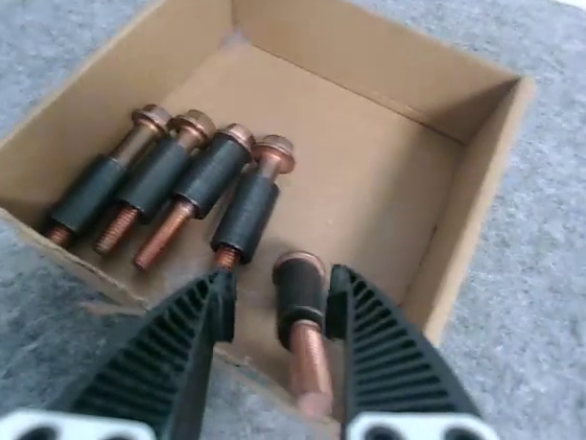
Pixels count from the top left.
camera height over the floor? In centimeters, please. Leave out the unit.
18.6
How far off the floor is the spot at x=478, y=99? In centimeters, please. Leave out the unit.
3.1
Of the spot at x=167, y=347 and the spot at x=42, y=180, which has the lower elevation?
spot at x=42, y=180
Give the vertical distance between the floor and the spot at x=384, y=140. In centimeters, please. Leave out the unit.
0.0
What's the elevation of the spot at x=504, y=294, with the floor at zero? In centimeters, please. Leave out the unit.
0.0
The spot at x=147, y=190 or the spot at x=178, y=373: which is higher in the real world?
spot at x=178, y=373
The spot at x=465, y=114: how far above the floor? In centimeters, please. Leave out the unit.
2.0
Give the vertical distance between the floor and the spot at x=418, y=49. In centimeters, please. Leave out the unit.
4.3
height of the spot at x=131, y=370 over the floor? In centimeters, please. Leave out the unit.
9.4
